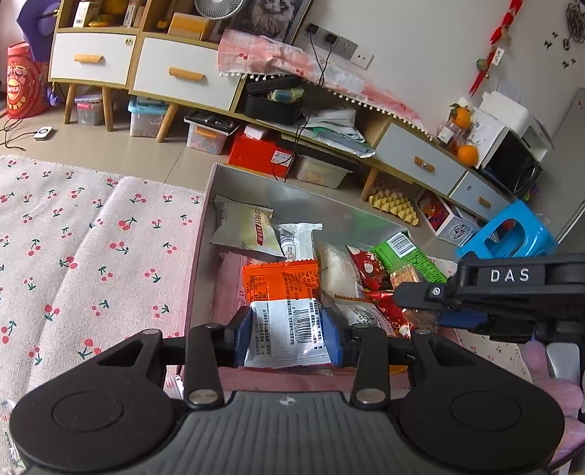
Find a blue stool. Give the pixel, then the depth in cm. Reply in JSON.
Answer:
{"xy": [509, 237], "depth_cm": 122.8}

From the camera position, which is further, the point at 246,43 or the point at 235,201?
the point at 246,43

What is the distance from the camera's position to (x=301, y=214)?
30.8cm

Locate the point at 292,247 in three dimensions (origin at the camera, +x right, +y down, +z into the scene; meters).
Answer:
(0.000, 0.009, 0.244)

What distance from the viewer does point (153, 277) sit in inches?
7.71

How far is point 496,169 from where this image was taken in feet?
3.430

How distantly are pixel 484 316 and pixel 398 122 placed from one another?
0.935m

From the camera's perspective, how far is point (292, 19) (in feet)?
2.793

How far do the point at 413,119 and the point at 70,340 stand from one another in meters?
1.141

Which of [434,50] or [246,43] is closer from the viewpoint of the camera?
[246,43]

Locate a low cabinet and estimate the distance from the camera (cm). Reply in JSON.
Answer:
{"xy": [182, 73], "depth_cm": 73.8}

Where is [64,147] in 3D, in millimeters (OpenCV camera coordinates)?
(-787, -323, 706)

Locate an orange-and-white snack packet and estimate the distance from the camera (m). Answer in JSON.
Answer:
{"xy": [285, 294], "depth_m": 0.152}

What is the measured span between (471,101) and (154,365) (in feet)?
5.100

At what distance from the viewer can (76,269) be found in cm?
16.8

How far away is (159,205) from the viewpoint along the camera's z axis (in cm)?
25.3

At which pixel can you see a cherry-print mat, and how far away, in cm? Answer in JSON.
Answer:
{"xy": [80, 237], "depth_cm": 18.8}

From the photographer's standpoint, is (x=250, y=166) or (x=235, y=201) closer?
(x=235, y=201)

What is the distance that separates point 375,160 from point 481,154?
0.525m

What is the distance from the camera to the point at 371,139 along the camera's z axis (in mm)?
1020

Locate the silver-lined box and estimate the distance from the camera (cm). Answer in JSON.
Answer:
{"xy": [289, 191], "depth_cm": 28.9}

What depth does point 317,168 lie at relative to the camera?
107.3 cm

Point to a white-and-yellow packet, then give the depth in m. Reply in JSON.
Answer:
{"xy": [247, 229], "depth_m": 0.243}
